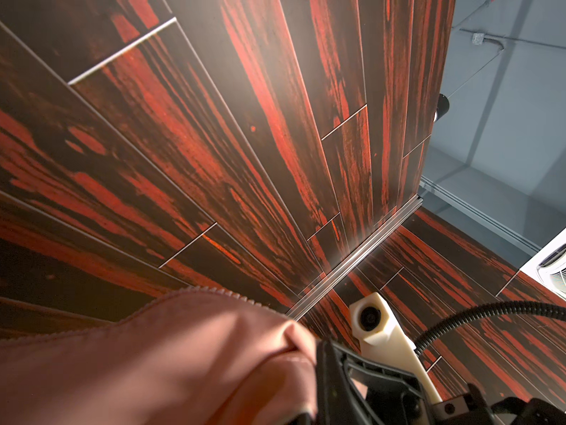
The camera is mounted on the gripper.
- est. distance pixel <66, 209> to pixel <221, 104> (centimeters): 20.4
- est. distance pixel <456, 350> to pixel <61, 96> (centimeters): 87.5
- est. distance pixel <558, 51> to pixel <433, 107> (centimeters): 223.9
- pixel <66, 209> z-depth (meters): 0.296
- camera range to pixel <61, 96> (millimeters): 244
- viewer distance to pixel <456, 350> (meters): 0.588
